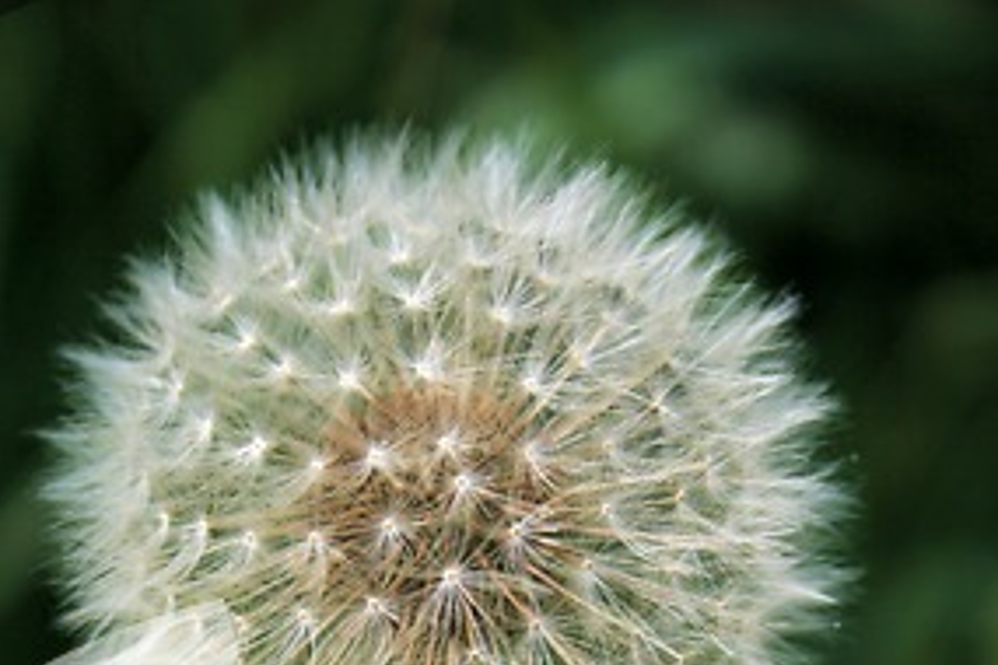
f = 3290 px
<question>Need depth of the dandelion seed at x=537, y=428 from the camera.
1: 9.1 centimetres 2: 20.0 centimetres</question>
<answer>2: 20.0 centimetres</answer>
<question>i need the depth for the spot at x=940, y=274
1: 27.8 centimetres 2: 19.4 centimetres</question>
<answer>1: 27.8 centimetres</answer>
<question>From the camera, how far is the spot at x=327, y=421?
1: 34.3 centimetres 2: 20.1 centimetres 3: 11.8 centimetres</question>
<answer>2: 20.1 centimetres</answer>
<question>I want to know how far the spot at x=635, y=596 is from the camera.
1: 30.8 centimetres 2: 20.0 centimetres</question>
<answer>2: 20.0 centimetres</answer>
